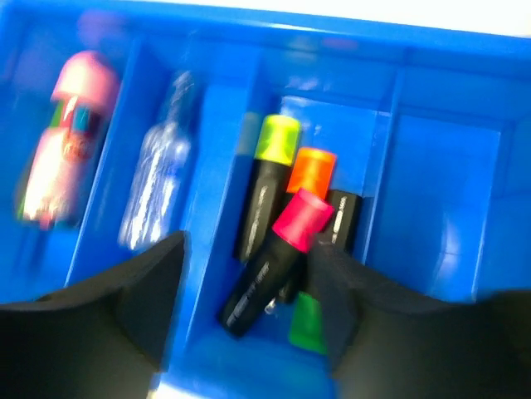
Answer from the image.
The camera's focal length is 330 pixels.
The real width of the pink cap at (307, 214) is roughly 26 mm.
